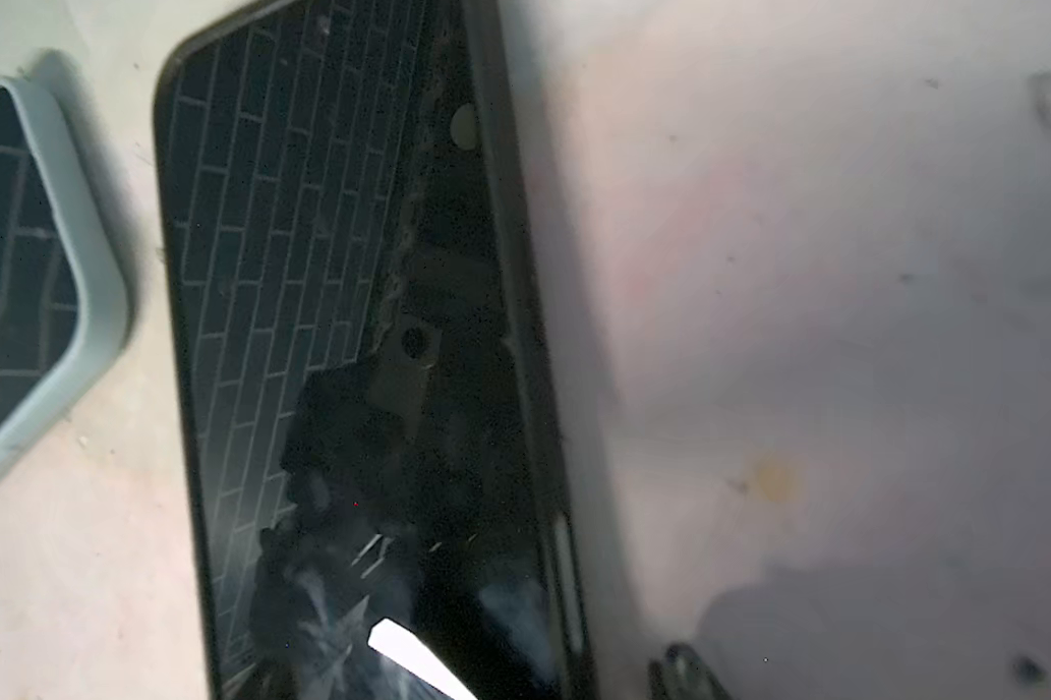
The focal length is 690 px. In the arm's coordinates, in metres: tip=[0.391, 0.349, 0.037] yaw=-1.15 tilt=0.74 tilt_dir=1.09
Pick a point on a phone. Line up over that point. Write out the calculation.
Phone: at (358, 331)
Where the gripper would land: (487, 663)
Offset right in the image ≈ -0.022 m
Offset up in the image ≈ 0.046 m
Image right, in the arm's axes = (cos(yaw), sin(yaw)) = (cos(-1.15), sin(-1.15)) = (0.408, -0.913)
Image up, in the arm's axes = (-sin(yaw), cos(yaw)) = (0.913, 0.408)
Move = offset right × image right + offset up × image up = -0.022 × (0.408, -0.913) + 0.046 × (0.913, 0.408) = (0.033, 0.039) m
Goal = tip + move = (0.391, 0.349) + (0.033, 0.039) = (0.424, 0.388) m
Distance to move = √(0.033² + 0.039²) = 0.051 m
Lined up before the move (within 0.02 m)? 0.051 ≥ 0.02, so no
